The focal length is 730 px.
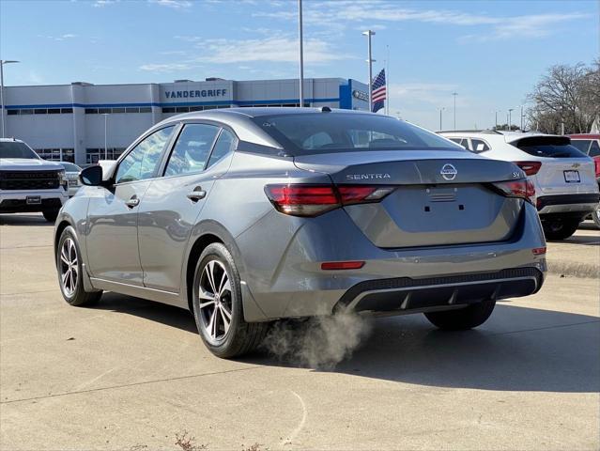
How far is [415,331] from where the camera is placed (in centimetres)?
561

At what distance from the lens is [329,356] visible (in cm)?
482

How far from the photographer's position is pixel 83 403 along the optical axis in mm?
4023

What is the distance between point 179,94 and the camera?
72500 millimetres

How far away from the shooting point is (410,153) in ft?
14.9

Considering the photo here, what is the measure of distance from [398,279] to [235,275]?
3.33ft

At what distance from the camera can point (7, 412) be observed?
393 centimetres

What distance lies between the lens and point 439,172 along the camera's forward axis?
432 cm

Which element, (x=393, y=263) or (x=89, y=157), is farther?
(x=89, y=157)

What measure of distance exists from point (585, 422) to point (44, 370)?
3.24 metres

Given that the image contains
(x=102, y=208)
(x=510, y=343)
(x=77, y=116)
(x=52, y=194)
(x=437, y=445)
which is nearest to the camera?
(x=437, y=445)

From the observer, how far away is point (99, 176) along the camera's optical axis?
247 inches

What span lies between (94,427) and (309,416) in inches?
42.6

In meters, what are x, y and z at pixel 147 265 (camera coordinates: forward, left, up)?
(5.48, 1.15, -0.30)

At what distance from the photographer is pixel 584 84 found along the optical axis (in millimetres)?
64500

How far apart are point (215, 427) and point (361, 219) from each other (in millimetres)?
1406

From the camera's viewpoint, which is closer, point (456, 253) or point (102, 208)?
point (456, 253)

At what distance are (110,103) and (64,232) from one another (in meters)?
70.5

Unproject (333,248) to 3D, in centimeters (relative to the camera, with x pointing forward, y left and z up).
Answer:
(408, -19, -13)

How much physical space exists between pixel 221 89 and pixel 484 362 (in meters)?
67.7

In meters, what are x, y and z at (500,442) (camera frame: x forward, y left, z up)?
(3.38, -0.93, -1.01)

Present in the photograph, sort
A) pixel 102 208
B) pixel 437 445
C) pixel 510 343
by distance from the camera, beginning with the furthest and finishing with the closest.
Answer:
pixel 102 208 > pixel 510 343 > pixel 437 445
